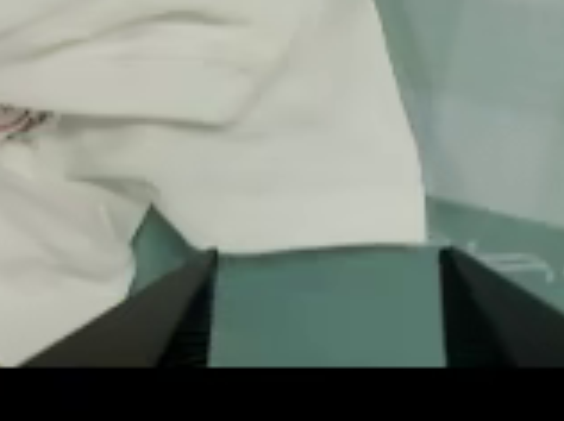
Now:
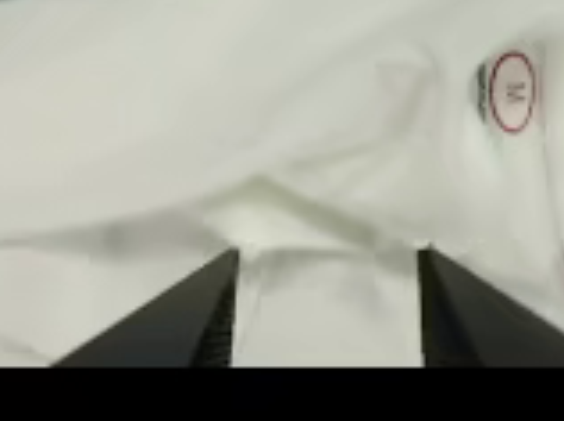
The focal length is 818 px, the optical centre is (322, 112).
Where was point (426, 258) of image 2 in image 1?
on the gripper
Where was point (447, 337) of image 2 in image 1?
on the gripper
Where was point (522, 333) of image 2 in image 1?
on the gripper
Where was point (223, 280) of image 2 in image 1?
on the gripper
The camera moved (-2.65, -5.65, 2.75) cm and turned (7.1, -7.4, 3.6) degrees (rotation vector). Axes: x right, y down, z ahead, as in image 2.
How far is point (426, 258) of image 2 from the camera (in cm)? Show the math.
Same point in image 1: it moves with the camera, so can't triangulate
Depth ≈ 18.9 cm
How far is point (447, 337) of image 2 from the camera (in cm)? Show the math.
Same point in image 1: it moves with the camera, so can't triangulate
Depth ≈ 16.8 cm
